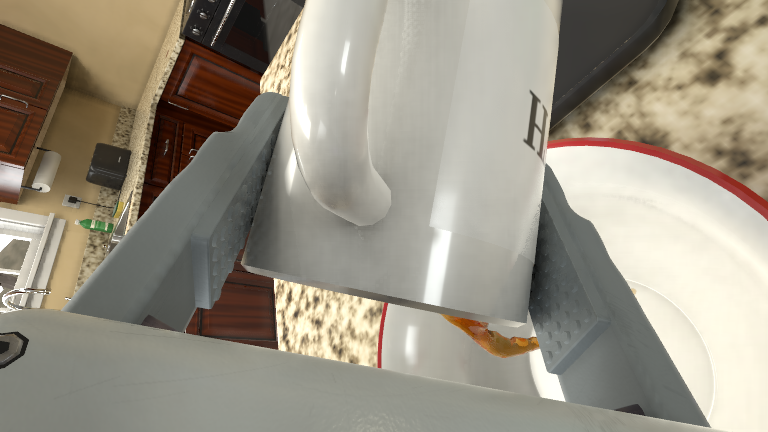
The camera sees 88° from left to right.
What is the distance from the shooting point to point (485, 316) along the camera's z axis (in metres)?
0.083

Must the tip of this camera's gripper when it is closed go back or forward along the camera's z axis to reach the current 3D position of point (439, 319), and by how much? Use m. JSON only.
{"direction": "forward", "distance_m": 0.119}

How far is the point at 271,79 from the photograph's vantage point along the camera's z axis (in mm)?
805

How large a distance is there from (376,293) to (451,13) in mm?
64

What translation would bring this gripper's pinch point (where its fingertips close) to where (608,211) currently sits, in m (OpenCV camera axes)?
(0.114, 0.022, 0.071)

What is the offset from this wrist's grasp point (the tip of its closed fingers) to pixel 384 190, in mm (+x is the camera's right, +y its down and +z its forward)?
(-7, 19, -70)

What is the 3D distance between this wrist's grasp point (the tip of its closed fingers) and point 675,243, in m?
0.150

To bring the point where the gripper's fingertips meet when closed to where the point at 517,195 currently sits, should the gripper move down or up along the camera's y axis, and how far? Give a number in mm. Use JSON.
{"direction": "down", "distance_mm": 20}

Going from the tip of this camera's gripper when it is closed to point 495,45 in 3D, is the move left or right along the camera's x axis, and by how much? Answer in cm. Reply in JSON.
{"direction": "right", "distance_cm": 1.9}

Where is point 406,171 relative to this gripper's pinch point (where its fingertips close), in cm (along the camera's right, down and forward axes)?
(-0.2, 1.5, -6.2)

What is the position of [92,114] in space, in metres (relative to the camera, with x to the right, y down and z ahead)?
(-2.096, -0.730, 2.874)

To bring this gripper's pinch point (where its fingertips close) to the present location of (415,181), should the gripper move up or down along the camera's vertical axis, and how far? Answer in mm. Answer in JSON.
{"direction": "down", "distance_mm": 17}

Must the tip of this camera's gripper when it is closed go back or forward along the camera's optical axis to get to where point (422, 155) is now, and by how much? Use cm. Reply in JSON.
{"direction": "back", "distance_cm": 6.1}

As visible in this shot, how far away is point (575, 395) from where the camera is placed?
9.0cm

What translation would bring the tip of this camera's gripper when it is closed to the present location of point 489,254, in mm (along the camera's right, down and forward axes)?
(16, 32, -59)

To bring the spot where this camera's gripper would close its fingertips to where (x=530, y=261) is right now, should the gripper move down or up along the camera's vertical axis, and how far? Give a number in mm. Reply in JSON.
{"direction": "down", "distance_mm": 35}

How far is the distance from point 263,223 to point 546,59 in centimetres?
8.2

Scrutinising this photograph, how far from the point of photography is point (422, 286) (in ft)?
0.256

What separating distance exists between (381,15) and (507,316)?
0.065 metres

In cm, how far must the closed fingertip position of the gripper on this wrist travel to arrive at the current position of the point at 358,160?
9.0
